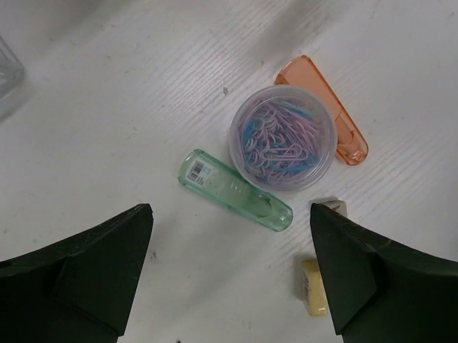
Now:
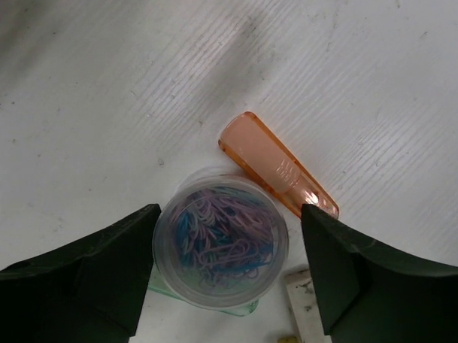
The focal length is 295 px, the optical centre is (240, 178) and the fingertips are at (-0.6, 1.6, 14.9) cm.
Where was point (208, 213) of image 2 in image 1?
[271, 119]
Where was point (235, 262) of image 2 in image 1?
[288, 162]
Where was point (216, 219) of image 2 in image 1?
[276, 127]
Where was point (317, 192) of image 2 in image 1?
[352, 131]
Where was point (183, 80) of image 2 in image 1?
[252, 26]
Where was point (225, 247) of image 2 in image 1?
[281, 150]
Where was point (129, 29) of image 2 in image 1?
out of view
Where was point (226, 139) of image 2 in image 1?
[284, 74]
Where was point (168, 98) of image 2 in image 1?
[238, 39]
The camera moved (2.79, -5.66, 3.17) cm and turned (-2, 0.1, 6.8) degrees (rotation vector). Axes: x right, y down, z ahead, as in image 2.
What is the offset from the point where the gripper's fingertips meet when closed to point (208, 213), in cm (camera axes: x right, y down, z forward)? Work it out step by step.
Same point in image 1: (271, 119)
Lens distortion: small
Without the rotation = (271, 119) rotated by (2, -0.1, -6.8) degrees = (263, 105)
Shift in y = 105 - 213 = -108 px
Pixels from centre = 105 - 178 = -73 px
Depth = (focal length * move down - pixels from centre * move ahead) / shift = (295 * (-5.66) - (-73) * 3.17) / (-108) = (-1669.7 - (-231.41)) / (-108) = -1438.29 / (-108) = 13.3 cm
Right of the camera = (x - centre x) * depth / focal length = (208 - 240) * 13.3 / 295 = -1.4 cm
Down from the camera = (y - centre y) * depth / focal length = (213 - 178) * 13.3 / 295 = 1.6 cm
Offset = (right, down, depth) - fingertips = (-1.4, 1.6, 13.3) - (-0.6, 1.6, 14.9) = (-0.8, 0.0, -1.6) cm
If I closed now, would that point be between the fingertips? maybe
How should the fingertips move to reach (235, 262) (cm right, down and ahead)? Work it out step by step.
Same point in image 1: (288, 162)
Lens distortion: small
Without the rotation = (288, 162) rotated by (2, -0.1, -6.8) degrees = (285, 146)
Shift in y = 146 - 262 = -116 px
Pixels from centre = 146 - 178 = -32 px
Depth = (focal length * move down - pixels from centre * move ahead) / shift = (295 * (-5.66) - (-32) * 3.17) / (-116) = (-1669.7 - (-101.44)) / (-116) = -1568.26 / (-116) = 13.5 cm
Right of the camera = (x - centre x) * depth / focal length = (235 - 240) * 13.5 / 295 = -0.2 cm
Down from the camera = (y - centre y) * depth / focal length = (262 - 178) * 13.5 / 295 = 3.8 cm
Offset = (right, down, depth) - fingertips = (-0.2, 3.8, 13.5) - (-0.6, 1.6, 14.9) = (0.4, 2.2, -1.4) cm
If I closed now, would that point be between the fingertips? maybe
